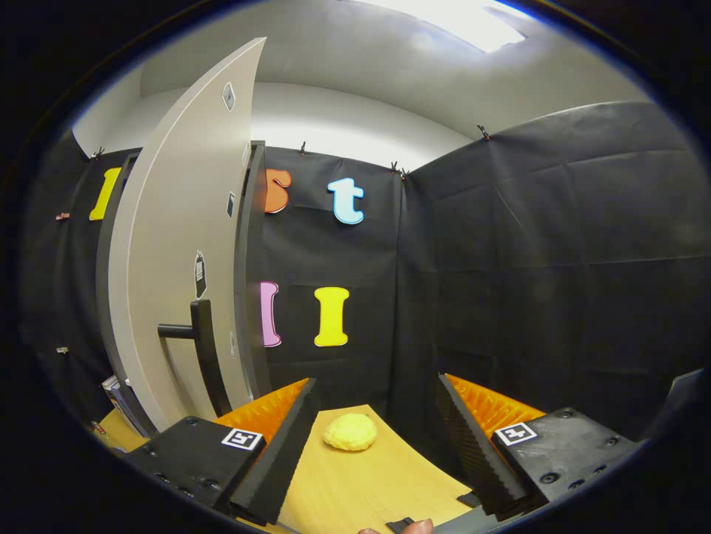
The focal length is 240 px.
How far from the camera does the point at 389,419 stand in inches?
37.51

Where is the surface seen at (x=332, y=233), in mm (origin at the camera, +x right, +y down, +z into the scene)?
(-97, -153, 963)

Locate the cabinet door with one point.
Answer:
(180, 260)

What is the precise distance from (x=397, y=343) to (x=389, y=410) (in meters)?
0.42

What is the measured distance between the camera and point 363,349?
3.182 feet

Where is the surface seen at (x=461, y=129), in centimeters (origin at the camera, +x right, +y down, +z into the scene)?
(95.2, -147.8, 171.6)

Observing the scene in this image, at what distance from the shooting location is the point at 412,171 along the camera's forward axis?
1.06m

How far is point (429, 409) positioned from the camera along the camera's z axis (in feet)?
2.55

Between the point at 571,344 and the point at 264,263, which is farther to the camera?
the point at 264,263

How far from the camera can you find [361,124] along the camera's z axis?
1295 mm

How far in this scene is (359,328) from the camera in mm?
974

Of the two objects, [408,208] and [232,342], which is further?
[408,208]

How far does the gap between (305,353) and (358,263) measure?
477 mm

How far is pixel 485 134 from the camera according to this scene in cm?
67.7

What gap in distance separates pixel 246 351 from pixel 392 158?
1256 mm

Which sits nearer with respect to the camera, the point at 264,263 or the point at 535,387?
the point at 535,387

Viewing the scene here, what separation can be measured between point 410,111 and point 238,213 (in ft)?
6.44

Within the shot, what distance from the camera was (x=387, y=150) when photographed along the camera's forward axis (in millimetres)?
1278
